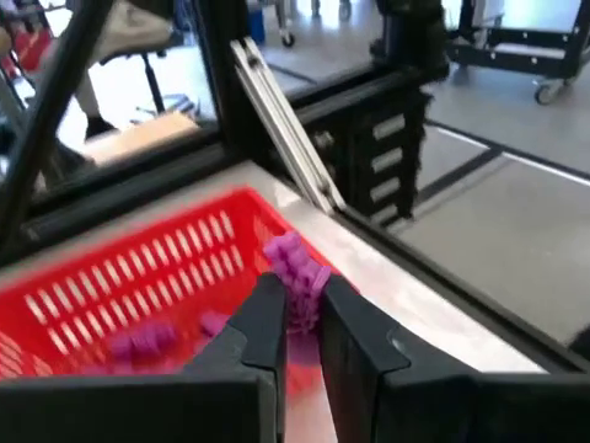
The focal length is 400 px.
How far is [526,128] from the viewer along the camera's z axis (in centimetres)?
204.8

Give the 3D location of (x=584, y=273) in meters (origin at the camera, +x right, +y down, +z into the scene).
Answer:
(0.877, 0.160, 1.266)

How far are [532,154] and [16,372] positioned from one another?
207.1cm

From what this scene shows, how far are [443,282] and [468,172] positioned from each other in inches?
68.76

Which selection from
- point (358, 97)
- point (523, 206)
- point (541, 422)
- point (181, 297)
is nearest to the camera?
point (541, 422)

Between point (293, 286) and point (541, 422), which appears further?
point (293, 286)

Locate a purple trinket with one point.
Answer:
(296, 273)

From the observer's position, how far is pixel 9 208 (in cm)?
29.7

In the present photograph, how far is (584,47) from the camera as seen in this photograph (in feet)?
7.169

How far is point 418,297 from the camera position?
8.82 inches

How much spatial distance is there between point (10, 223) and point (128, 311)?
0.166m

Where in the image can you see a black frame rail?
(218, 74)

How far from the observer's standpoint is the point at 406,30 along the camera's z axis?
44.3 cm

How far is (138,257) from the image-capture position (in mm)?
203

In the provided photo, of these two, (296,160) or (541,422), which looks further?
(296,160)

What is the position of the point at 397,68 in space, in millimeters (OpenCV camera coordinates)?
(116, -175, 466)

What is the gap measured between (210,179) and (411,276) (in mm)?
177

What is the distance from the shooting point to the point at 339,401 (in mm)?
87

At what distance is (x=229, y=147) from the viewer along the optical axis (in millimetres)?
336
